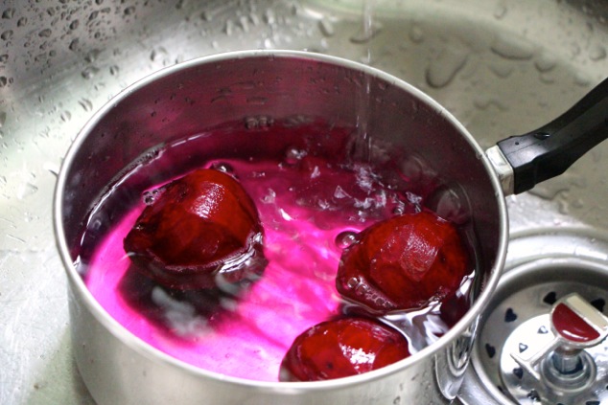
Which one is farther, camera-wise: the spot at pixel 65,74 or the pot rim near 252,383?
Looks like the spot at pixel 65,74.
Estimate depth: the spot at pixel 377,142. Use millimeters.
It's about 592 mm away.
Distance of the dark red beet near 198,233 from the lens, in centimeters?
That's 52 cm.
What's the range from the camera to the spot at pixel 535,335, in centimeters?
Close to 61 cm.
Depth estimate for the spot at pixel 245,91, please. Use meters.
0.59 m, roughly.
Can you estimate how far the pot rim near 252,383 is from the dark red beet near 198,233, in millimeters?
About 100 mm apart.
